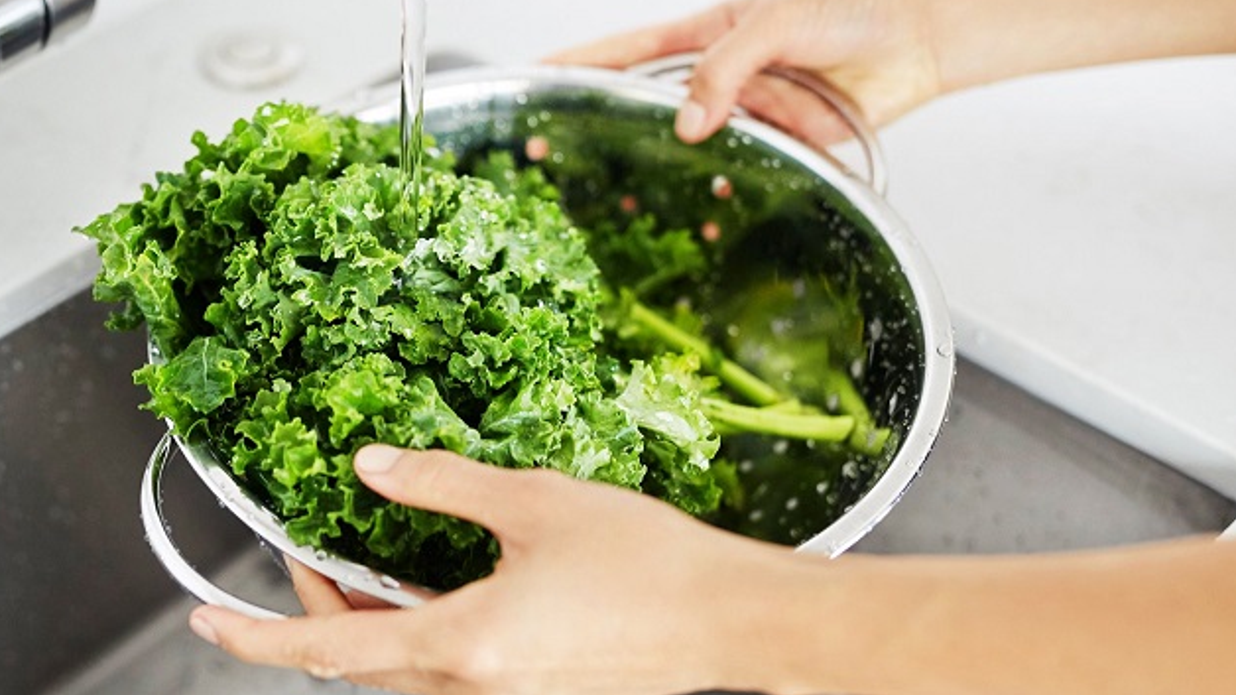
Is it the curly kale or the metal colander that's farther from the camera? the metal colander
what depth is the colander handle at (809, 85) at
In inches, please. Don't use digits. thirty-three inches
